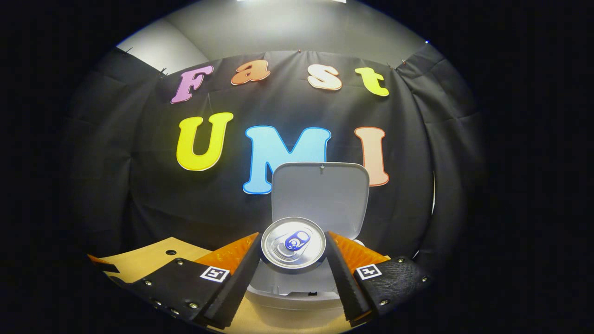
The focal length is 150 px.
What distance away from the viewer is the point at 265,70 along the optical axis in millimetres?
583

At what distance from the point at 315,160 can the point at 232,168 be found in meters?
0.33

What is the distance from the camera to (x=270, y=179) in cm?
54.7

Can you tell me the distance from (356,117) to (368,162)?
0.24m

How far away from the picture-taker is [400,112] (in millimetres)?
589

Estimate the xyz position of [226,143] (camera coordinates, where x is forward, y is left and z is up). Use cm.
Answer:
(55.1, 28.0, 12.6)

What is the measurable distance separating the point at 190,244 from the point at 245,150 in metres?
0.62

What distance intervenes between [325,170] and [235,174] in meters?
0.40

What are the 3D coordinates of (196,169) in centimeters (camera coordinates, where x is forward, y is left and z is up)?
(52.9, 41.5, 0.5)

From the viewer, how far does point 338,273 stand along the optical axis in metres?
0.08

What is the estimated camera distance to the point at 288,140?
22.21 inches

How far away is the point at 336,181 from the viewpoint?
0.911ft

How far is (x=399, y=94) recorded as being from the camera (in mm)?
597

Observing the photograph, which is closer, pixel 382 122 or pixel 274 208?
pixel 274 208

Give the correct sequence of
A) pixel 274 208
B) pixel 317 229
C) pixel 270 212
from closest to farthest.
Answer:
1. pixel 317 229
2. pixel 274 208
3. pixel 270 212

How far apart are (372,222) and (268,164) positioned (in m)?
0.53

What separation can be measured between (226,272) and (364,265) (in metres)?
0.09

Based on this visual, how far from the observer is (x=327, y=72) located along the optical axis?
1.995 feet

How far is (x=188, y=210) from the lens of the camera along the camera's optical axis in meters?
0.53

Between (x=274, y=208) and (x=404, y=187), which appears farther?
(x=404, y=187)

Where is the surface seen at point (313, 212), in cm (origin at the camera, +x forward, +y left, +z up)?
(28.7, -3.8, -9.7)

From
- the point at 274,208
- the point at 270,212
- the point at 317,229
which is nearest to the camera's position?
the point at 317,229

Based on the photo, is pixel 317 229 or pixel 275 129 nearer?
pixel 317 229
